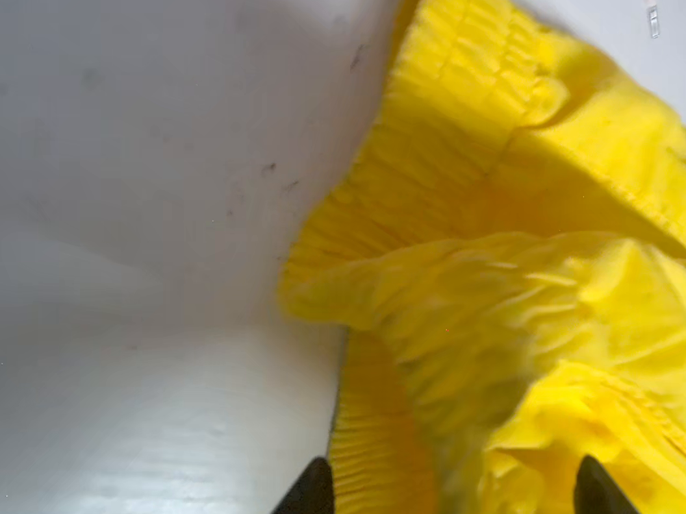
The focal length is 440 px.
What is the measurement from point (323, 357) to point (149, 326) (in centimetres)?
4.9

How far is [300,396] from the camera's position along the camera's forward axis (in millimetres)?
147

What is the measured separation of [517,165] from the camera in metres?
0.142

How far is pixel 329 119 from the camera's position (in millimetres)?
139

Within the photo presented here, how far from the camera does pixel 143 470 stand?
130 millimetres

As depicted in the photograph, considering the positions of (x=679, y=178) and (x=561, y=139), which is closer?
(x=561, y=139)

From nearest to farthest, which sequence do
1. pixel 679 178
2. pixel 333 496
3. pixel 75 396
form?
1. pixel 333 496
2. pixel 75 396
3. pixel 679 178

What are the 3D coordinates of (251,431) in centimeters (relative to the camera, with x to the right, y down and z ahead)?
(-2.4, 4.7, 14.1)

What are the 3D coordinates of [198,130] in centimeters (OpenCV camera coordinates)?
(-3.5, -3.1, 12.5)

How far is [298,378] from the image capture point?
146 millimetres

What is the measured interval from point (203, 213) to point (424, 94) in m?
0.069

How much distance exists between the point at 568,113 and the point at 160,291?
13.6 centimetres

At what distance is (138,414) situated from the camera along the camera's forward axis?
0.419ft

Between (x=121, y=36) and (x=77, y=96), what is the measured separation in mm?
16

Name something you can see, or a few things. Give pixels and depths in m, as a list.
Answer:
- gathered waistband (464, 69): 0.128 m

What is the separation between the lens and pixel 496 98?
0.433ft

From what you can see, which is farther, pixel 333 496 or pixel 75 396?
pixel 75 396

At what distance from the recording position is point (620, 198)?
0.153 metres
